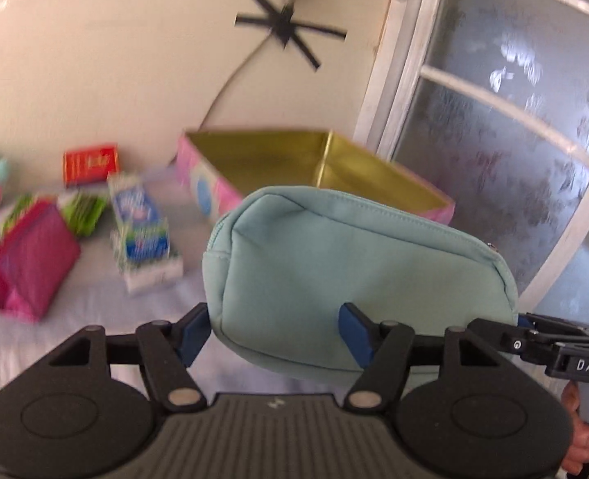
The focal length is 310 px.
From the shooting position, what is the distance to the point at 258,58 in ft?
1.420

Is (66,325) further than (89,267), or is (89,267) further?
(89,267)

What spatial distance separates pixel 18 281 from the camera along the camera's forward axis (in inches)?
6.08

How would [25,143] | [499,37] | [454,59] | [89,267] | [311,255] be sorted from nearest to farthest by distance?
[311,255] → [89,267] → [25,143] → [499,37] → [454,59]

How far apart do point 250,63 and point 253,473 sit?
511mm

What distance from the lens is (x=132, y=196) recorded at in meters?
0.272

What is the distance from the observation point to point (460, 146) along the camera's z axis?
516mm

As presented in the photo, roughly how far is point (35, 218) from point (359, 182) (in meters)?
0.484

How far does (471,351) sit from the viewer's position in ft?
0.261

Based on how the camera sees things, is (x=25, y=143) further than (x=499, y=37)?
No

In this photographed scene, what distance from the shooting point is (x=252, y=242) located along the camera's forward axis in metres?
0.126

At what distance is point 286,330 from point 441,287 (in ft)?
0.261

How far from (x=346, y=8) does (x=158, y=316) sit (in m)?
0.587

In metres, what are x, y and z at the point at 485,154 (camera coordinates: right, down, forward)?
(0.362, -0.157, 0.476)

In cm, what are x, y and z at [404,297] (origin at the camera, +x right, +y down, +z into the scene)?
(5.2, 2.7, 13.6)

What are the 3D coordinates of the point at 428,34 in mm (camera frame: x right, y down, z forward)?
(285, -418, 481)

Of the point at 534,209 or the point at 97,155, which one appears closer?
the point at 97,155

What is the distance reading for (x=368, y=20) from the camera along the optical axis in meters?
0.491

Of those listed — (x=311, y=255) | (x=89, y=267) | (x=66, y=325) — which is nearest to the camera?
(x=311, y=255)

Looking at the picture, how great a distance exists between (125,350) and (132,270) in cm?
16.0

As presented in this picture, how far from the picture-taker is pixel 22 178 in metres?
0.309

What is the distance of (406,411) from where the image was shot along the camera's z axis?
0.056 m

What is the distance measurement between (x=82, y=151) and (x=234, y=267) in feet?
1.248
